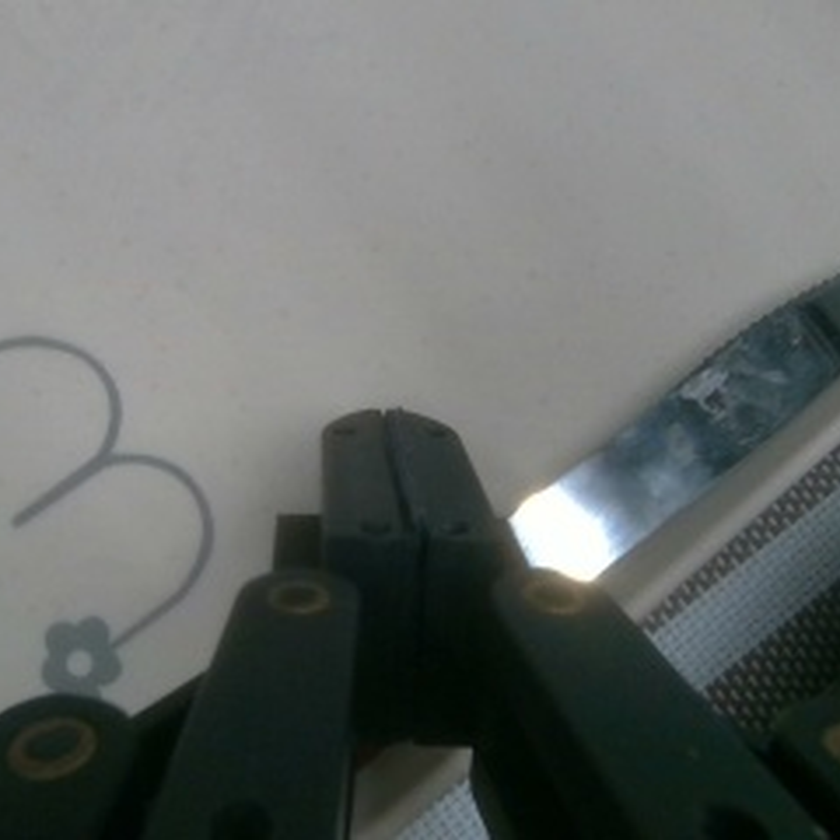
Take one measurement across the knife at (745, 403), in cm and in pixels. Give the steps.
Real size ~ 1.4 cm
Edge pixels: (711, 359), (771, 436)
Size in the image = sqrt((771 - 711)**2 + (436 - 359)**2) = 98 px
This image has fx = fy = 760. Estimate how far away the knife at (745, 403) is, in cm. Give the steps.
Distance = focal length * real size / size in the image = 760 * 1.4 / 98 = 10.9 cm
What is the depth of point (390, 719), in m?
0.079
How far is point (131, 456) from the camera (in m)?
0.107
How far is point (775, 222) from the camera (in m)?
0.123
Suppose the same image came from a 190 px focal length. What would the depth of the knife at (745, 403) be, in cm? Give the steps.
Distance = focal length * real size / size in the image = 190 * 1.4 / 98 = 2.7 cm
